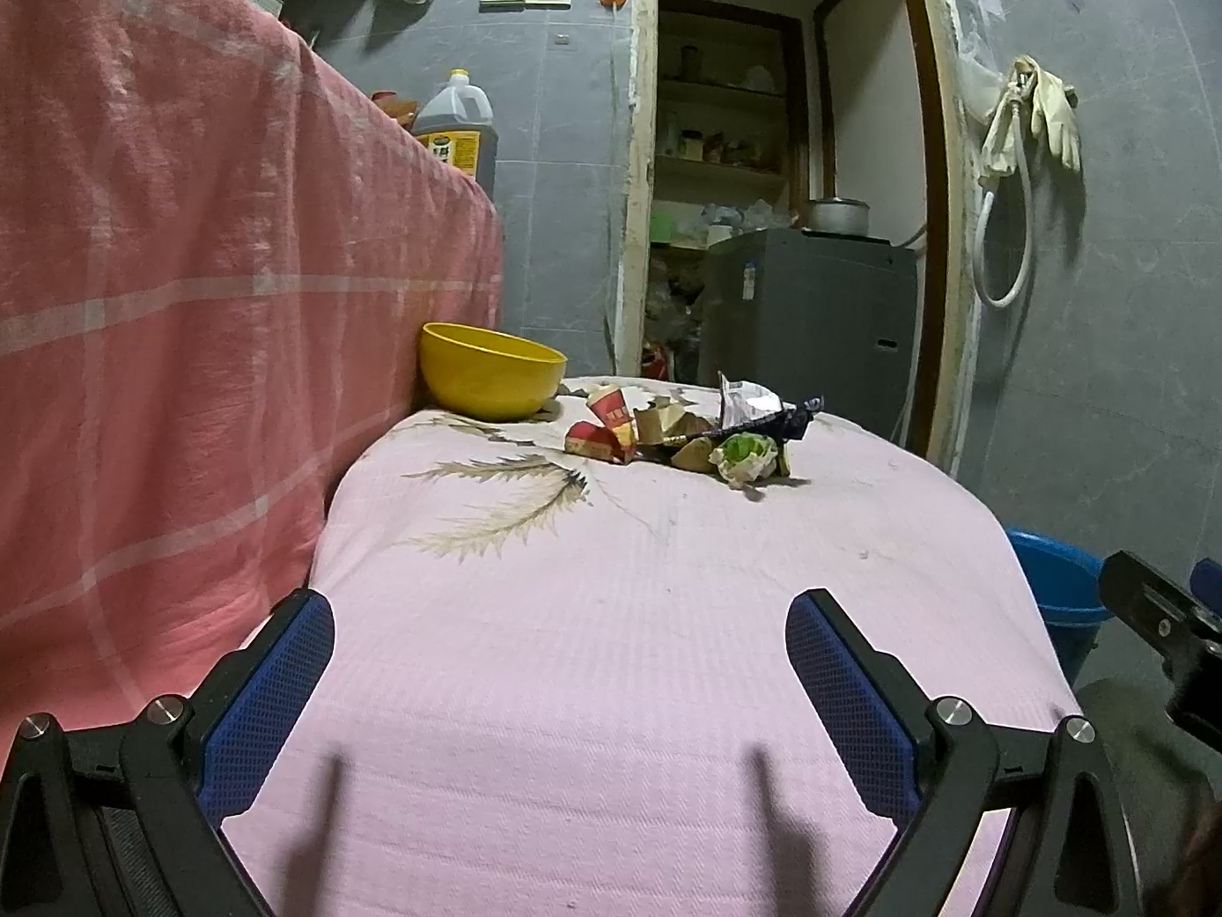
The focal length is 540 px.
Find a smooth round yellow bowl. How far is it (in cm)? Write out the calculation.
Pixel: (489, 376)
Endpoints: (419, 358), (556, 391)
Size in pixels = sqrt((556 - 419)**2 + (391 - 358)**2) = 141 px
Actual size ~ 12.3 cm
Depth = focal length * actual size / size in pixels = 540 * 12.3 / 141 = 47.1 cm
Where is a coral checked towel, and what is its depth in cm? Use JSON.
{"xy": [152, 265], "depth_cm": 14.4}
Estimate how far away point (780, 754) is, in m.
0.12
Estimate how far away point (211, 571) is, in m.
0.20
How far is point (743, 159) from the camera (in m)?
1.95
